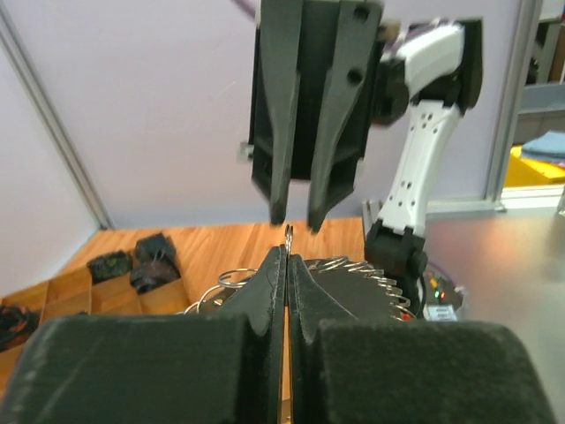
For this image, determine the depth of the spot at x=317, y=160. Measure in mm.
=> roughly 148 mm
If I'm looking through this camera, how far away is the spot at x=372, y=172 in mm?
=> roughly 826 mm
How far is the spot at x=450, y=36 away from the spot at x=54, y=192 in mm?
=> roughly 890 mm
